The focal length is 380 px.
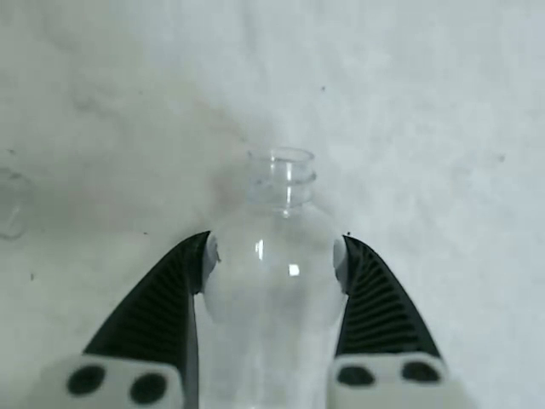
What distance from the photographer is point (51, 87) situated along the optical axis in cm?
13.1

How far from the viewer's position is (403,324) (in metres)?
0.095

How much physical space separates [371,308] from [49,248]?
0.122 meters

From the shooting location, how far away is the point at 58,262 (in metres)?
0.150

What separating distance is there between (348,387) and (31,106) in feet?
0.437

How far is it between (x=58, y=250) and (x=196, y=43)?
0.094m

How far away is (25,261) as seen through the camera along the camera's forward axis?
0.483 feet

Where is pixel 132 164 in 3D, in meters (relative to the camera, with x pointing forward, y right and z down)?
(0.141, -0.054, -0.015)

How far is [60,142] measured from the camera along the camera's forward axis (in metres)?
0.137

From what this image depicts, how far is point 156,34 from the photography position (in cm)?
12.8

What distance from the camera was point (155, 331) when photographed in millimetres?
91

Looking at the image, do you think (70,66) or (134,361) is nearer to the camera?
(134,361)

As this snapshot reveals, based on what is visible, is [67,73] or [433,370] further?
[67,73]

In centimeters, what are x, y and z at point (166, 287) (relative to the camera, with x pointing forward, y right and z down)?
(10.5, -3.1, 2.3)

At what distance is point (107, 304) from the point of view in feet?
0.518

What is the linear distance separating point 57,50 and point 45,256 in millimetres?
76

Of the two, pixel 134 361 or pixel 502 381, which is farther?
pixel 502 381
